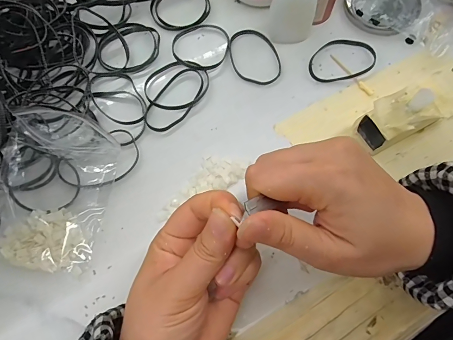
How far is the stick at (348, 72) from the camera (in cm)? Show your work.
Edges: (329, 56), (373, 94)
Physical span: about 5.8 cm
Apparent span = sqrt((373 - 329)^2 + (94 - 56)^2) = 58 px
Focal length: about 320 px
Distance from the camera = focal length * physical span / apparent span = 320 * 5.8 / 58 = 32.0 cm
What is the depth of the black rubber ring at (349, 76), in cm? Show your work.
Edges: (308, 66), (376, 55)
Physical span: about 7.0 cm
Apparent span = sqrt((376 - 308)^2 + (66 - 55)^2) = 69 px
Distance from the camera = focal length * physical span / apparent span = 320 * 7.0 / 69 = 32.5 cm
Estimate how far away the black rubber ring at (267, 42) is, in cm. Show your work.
Edges: (255, 30), (255, 84)
Physical span: about 5.5 cm
Apparent span = 84 - 30 = 54 px
Distance from the camera = focal length * physical span / apparent span = 320 * 5.5 / 54 = 32.6 cm
